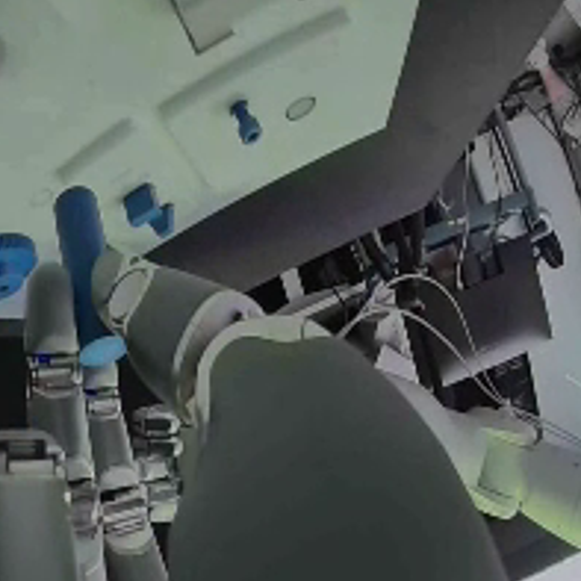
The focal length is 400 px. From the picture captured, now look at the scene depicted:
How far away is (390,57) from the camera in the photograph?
0.271 metres

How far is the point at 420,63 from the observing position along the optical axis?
0.307 metres

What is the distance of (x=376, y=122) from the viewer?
1.170ft

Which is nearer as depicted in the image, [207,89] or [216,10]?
[216,10]

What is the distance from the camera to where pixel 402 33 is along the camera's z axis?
0.826ft

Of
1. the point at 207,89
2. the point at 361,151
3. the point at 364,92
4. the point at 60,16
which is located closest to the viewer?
the point at 60,16

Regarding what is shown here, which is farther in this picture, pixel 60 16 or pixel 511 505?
pixel 511 505

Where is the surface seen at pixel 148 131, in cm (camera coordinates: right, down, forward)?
(-7.8, -7.8, 22.1)

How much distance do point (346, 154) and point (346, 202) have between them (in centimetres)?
14.0

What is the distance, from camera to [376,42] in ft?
0.820

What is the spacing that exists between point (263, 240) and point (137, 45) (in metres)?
0.381

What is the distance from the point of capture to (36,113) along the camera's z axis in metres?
0.162

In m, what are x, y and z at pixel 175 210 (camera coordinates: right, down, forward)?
(-0.091, -0.055, 0.319)

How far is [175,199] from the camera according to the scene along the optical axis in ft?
0.984

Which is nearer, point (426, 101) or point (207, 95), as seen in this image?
point (207, 95)

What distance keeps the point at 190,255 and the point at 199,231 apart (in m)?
0.054

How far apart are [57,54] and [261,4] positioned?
0.281 ft

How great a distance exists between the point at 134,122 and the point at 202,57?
4.8 cm

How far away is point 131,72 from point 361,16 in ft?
0.425

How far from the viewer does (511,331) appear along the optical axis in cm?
151.4

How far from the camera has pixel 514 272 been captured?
60.76 inches

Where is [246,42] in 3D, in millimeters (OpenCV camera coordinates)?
(-18, -105, 201)

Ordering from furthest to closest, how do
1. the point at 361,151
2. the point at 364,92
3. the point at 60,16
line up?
the point at 361,151 > the point at 364,92 > the point at 60,16
